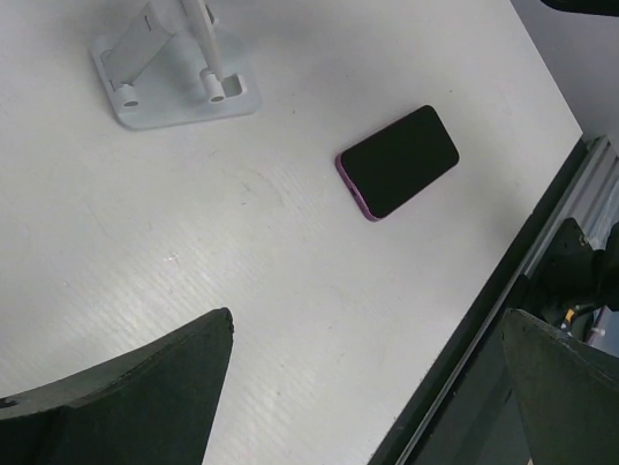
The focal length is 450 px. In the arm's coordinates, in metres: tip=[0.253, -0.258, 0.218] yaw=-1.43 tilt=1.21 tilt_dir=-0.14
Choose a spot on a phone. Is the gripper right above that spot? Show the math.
Phone: at (387, 167)
Where the gripper would land: (192, 346)
Gap right in the image ≈ 0.162 m
Gap up in the image ≈ 0.173 m
Image right, in the arm's axes = (cos(yaw), sin(yaw)) = (cos(-1.43), sin(-1.43)) = (0.140, -0.990)
Image up, in the arm's axes = (-sin(yaw), cos(yaw)) = (0.990, 0.140)
Move = gap right × image right + gap up × image up = 0.162 × (0.140, -0.990) + 0.173 × (0.990, 0.140) = (0.194, -0.136) m
Target = tip + move = (0.253, -0.258) + (0.194, -0.136) = (0.447, -0.394) m
Distance to move = √(0.194² + (-0.136)²) = 0.237 m
Lined up (within 0.02 m)? 0.237 ≥ 0.02, so no
